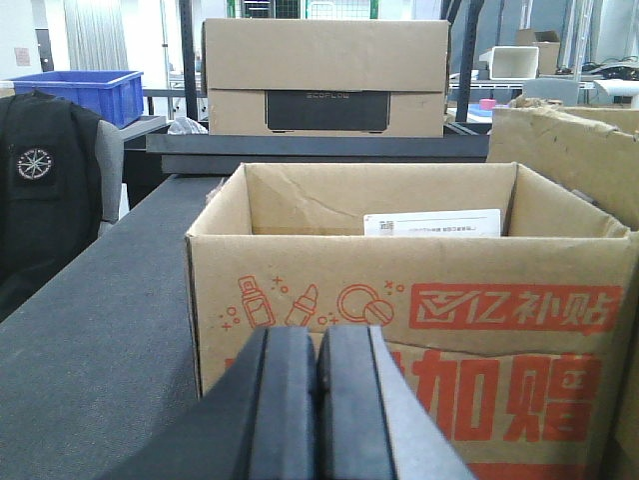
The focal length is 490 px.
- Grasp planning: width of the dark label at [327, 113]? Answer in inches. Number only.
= 3.0
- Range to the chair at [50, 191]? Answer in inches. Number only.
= 38.7
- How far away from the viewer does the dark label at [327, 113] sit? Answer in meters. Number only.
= 1.027
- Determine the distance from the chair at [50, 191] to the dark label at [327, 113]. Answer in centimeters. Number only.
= 57.6
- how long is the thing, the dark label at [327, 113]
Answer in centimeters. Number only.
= 26.0
